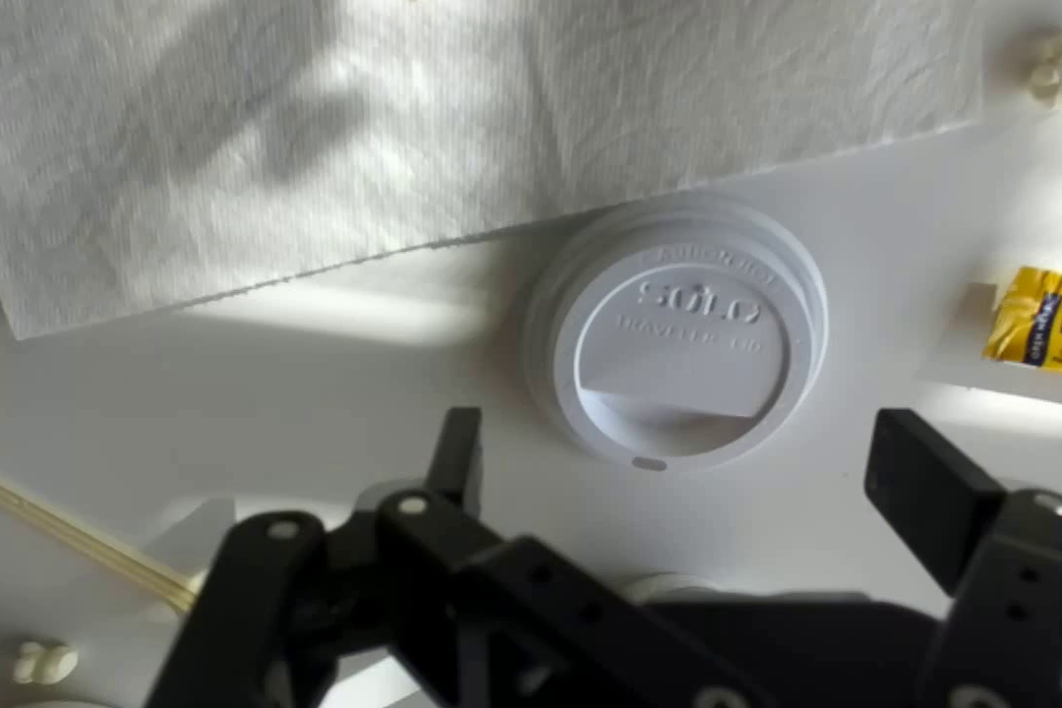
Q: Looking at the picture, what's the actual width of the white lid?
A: 8 centimetres
